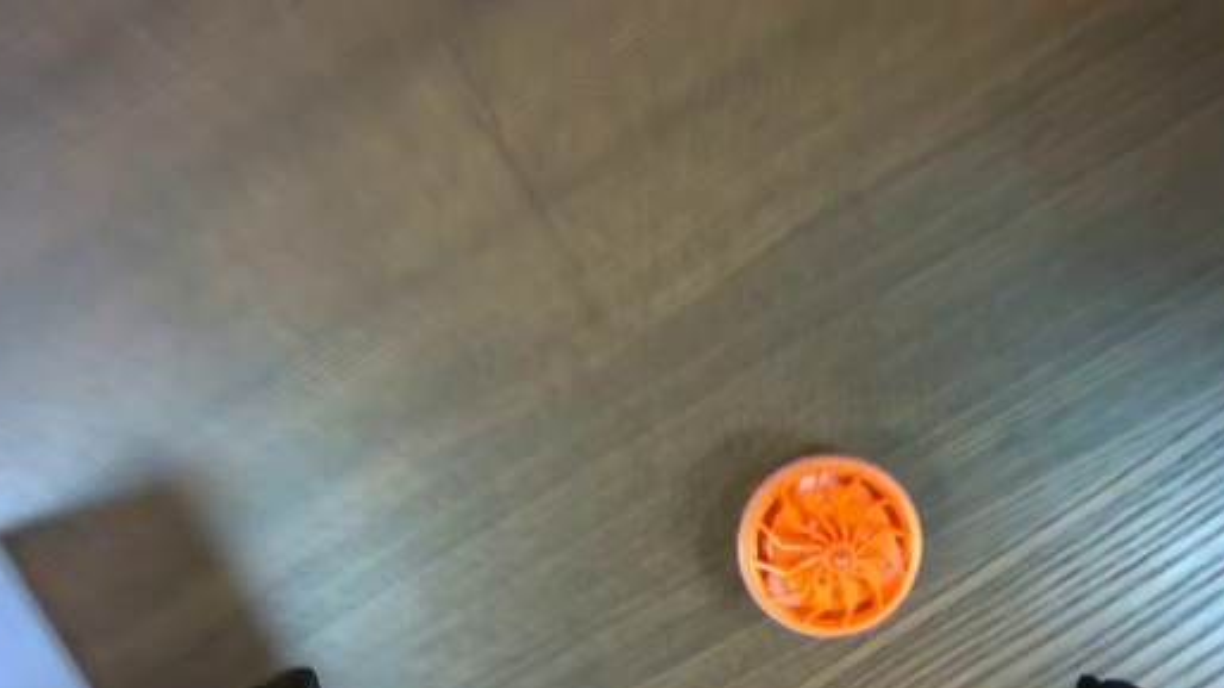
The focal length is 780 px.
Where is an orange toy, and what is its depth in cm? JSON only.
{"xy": [832, 539], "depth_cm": 21.7}
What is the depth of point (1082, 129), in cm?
23.4
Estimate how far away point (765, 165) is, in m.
0.232
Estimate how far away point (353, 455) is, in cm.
23.5
